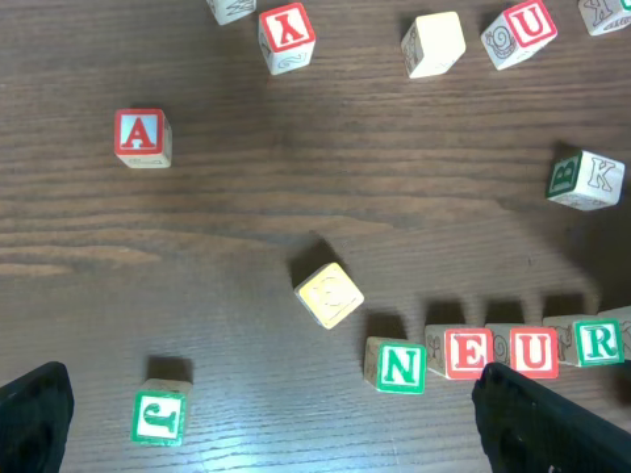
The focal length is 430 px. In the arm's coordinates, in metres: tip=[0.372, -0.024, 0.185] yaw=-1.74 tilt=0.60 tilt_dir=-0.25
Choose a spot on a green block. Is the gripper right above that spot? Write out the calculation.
Green block: at (598, 335)
Where the gripper would land: (250, 329)
Error right in the picture ≈ 0.212 m
Error up in the picture ≈ 0.000 m
Picture right, in the arm's axes = (cos(yaw), sin(yaw)) = (cos(-1.74), sin(-1.74)) = (-0.168, -0.986)
Picture up, in the arm's axes = (-sin(yaw), cos(yaw)) = (0.986, -0.168)
Move = error right × picture right + error up × picture up = 0.212 × (-0.168, -0.986) + 0.000 × (0.986, -0.168) = (-0.036, -0.209) m
Goal = tip + move = (0.372, -0.024) + (-0.036, -0.209) = (0.336, -0.233) m
Distance to move = √((-0.036)² + (-0.209)²) = 0.212 m
Lined up (within 0.02 m)? 0.212 ≥ 0.02, so no
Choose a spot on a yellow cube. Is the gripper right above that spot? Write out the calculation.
Yellow cube: at (329, 294)
Where the gripper would land: (250, 329)
Error right in the picture ≈ 0.047 m
Error up in the picture ≈ 0.023 m
Picture right, in the arm's axes = (cos(yaw), sin(yaw)) = (cos(-1.74), sin(-1.74)) = (-0.168, -0.986)
Picture up, in the arm's axes = (-sin(yaw), cos(yaw)) = (0.986, -0.168)
Move = error right × picture right + error up × picture up = 0.047 × (-0.168, -0.986) + 0.023 × (0.986, -0.168) = (0.015, -0.050) m
Goal = tip + move = (0.372, -0.024) + (0.015, -0.050) = (0.387, -0.074) m
Distance to move = √(0.015² + (-0.050)²) = 0.052 m
Lined up (within 0.02 m)? 0.052 ≥ 0.02, so no
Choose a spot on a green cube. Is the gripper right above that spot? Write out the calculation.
Green cube: at (393, 360)
Where the gripper would land: (250, 329)
Error right in the picture ≈ 0.086 m
Error up in the picture ≈ -0.016 m
Picture right, in the arm's axes = (cos(yaw), sin(yaw)) = (cos(-1.74), sin(-1.74)) = (-0.168, -0.986)
Picture up, in the arm's axes = (-sin(yaw), cos(yaw)) = (0.986, -0.168)
Move = error right × picture right + error up × picture up = 0.086 × (-0.168, -0.986) + (-0.016) × (0.986, -0.168) = (-0.030, -0.082) m
Goal = tip + move = (0.372, -0.024) + (-0.030, -0.082) = (0.342, -0.106) m
Distance to move = √((-0.030)² + (-0.082)²) = 0.087 m
Lined up (within 0.02 m)? 0.087 ≥ 0.02, so no
